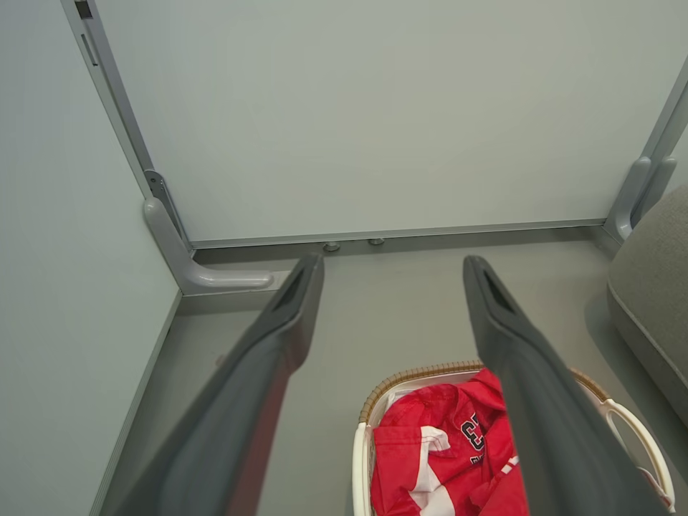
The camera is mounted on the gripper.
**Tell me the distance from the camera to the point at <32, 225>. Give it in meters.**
0.334 meters.

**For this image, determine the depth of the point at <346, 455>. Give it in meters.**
0.490 meters.

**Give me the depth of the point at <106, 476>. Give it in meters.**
0.413 meters.

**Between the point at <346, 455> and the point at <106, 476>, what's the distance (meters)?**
0.283 meters.

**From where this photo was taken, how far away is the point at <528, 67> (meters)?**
0.538 meters.

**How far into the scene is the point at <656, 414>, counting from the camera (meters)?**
0.488 meters.

